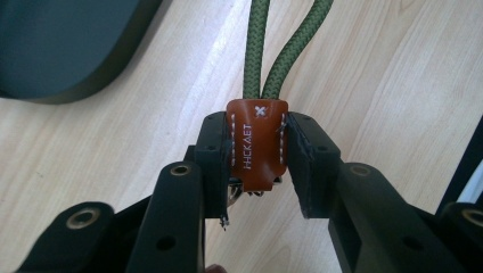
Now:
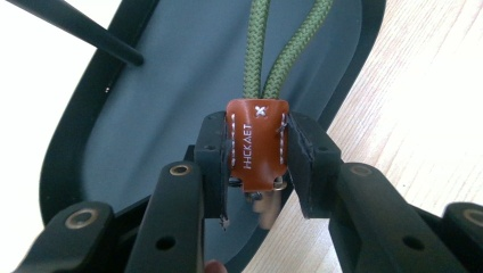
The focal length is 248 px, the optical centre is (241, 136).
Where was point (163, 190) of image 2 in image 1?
on the gripper
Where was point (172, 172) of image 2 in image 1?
on the gripper
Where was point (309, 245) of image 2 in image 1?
[183, 63]
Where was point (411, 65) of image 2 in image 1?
out of view
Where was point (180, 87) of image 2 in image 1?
out of view
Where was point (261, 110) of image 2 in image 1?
moved
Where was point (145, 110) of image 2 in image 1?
out of view
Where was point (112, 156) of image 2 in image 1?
out of view
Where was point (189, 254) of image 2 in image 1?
on the gripper
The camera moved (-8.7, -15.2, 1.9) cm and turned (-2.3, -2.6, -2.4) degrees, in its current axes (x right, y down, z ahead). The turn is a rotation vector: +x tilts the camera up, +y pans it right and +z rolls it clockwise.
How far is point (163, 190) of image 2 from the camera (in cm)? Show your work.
Same point in image 1: it moves with the camera, so can't triangulate
Depth by eye ≈ 6.5 cm
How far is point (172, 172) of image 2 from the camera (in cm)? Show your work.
Same point in image 1: it moves with the camera, so can't triangulate
Depth by eye ≈ 7.4 cm
